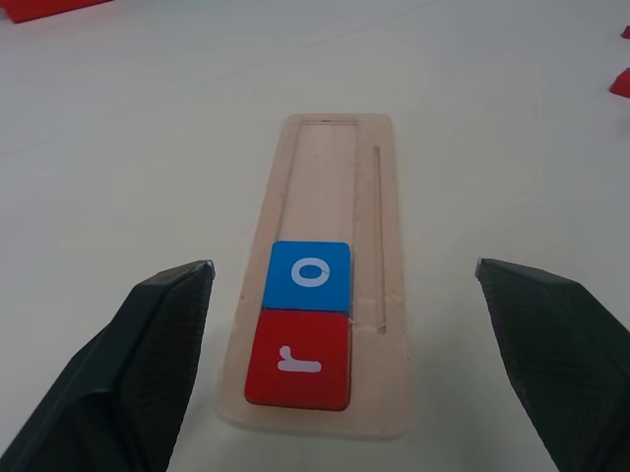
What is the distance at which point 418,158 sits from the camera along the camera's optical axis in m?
0.199

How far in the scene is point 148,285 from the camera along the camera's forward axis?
0.076 meters

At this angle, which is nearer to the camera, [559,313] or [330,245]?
[559,313]

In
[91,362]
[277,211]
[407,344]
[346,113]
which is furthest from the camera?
[346,113]

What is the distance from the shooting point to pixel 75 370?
6.0 centimetres

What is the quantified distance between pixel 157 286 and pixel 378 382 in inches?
2.93

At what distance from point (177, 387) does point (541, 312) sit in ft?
0.240

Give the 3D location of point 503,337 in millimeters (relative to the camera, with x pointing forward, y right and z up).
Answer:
(90, 44, -22)

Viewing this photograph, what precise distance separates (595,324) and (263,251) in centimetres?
11.7

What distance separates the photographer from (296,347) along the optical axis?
11.6 cm

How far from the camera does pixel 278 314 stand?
124 millimetres

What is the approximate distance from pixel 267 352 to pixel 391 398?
0.130ft

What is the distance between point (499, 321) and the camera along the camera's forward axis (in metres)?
0.092

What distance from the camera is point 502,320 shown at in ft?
0.298

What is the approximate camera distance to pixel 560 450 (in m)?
0.069

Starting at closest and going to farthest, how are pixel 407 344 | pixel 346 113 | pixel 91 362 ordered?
pixel 91 362 → pixel 407 344 → pixel 346 113

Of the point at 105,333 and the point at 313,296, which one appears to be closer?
the point at 105,333

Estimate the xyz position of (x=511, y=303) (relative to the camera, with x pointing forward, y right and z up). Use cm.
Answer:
(8.7, 4.4, -1.4)

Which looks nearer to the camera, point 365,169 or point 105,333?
point 105,333

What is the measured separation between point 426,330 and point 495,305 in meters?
0.043

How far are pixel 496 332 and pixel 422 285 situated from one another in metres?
0.054

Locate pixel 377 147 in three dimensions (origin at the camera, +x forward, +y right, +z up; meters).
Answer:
(0.199, 0.031, 0.050)

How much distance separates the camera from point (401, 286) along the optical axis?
5.58 inches
